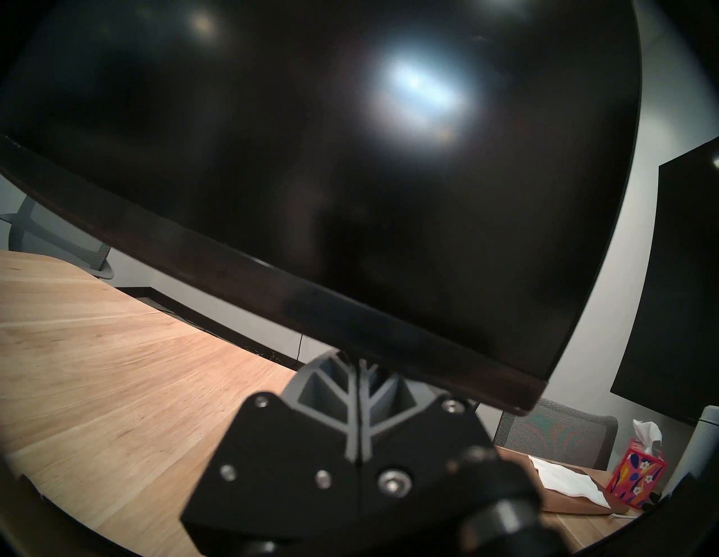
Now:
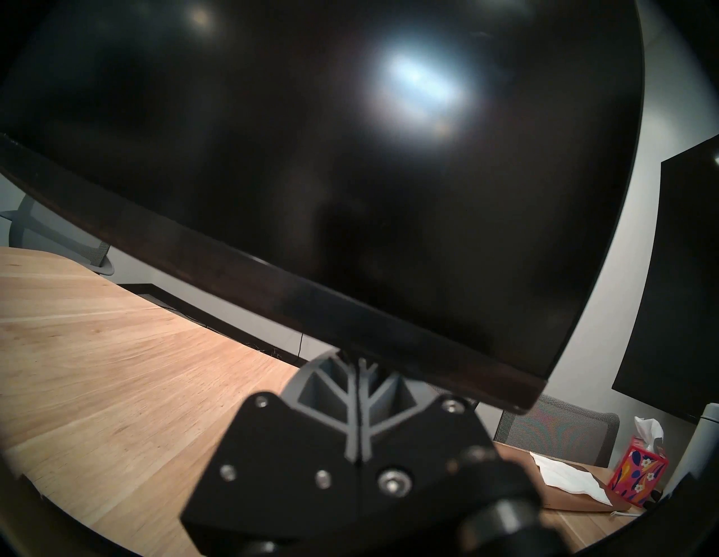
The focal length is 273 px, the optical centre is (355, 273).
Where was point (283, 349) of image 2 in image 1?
[283, 352]
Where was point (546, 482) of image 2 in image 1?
[545, 485]
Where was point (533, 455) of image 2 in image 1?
[531, 458]
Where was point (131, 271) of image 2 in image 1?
[130, 274]
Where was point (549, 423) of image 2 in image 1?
[547, 426]
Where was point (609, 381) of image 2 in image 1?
[608, 384]
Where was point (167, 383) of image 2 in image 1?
[168, 388]
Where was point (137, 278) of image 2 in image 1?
[137, 281]
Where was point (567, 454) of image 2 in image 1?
[565, 457]
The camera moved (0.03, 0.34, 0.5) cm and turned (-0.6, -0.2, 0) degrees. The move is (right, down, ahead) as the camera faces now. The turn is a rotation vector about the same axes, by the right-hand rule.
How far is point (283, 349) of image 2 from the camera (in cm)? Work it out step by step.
Match in image 1: (283, 352)
Lens distortion: small
Without the rotation = (283, 352) rotated by (0.6, 0.2, 0) degrees = (284, 349)
Parallax in x = 284 - 283 = 1 px, too small to triangulate
Depth by eye ≈ 225.7 cm
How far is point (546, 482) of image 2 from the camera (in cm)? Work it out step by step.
Match in image 1: (545, 485)
Lens distortion: too large to triangulate
Depth by eye ≈ 39.6 cm
